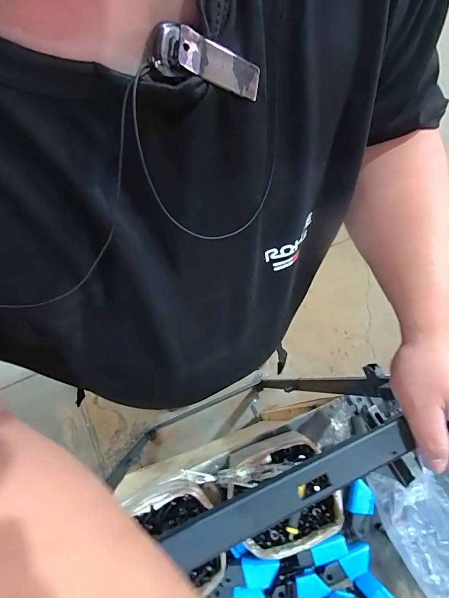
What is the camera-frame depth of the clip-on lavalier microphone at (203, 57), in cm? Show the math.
Opposite edges: (150, 44), (260, 74)
Physical size across the view ≈ 5.5 cm
Size in the image = sqrt((260 - 150)^2 + (74 - 44)^2) = 114 px
Focal length ≈ 340 px
Distance from the camera = focal length * physical size / size in the image = 340 * 5.5 / 114 = 16.4 cm
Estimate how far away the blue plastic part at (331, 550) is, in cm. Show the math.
Opposite edges: (312, 559), (346, 542)
Physical size across the view ≈ 5.7 cm
Size in the image = sqrt((346 - 312)^2 + (559 - 542)^2) = 38 px
Distance from the camera = focal length * physical size / size in the image = 340 * 5.7 / 38 = 51.0 cm
